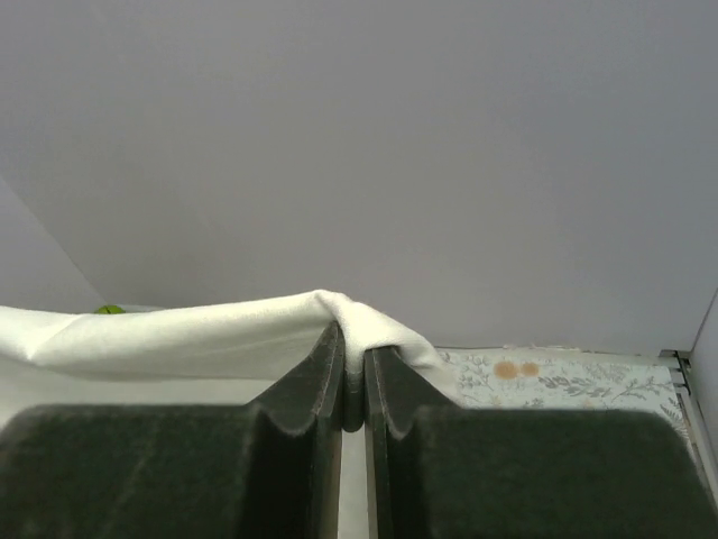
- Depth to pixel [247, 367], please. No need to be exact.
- ~7 in
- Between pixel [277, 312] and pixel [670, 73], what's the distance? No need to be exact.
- ~21 in
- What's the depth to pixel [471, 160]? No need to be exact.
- ~23 in
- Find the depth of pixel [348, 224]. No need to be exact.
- ~28 in
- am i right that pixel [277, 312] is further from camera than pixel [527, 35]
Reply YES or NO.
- NO
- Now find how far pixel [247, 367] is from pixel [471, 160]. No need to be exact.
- ~19 in
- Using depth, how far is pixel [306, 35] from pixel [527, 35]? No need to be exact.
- ~10 in
